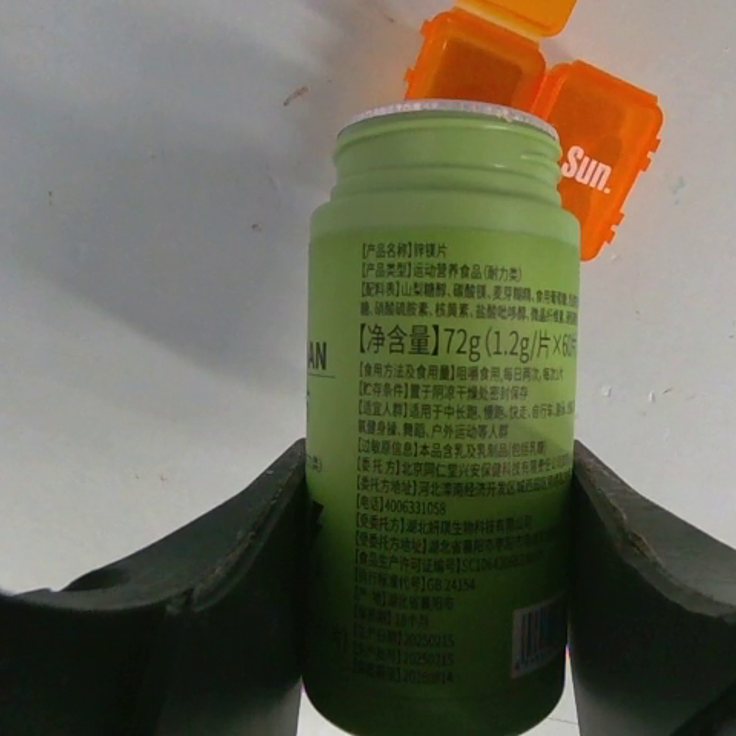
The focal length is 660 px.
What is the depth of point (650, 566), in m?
0.076
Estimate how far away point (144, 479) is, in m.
0.211
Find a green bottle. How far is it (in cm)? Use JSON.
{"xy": [442, 230], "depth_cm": 9.9}
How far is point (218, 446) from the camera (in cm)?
20.6
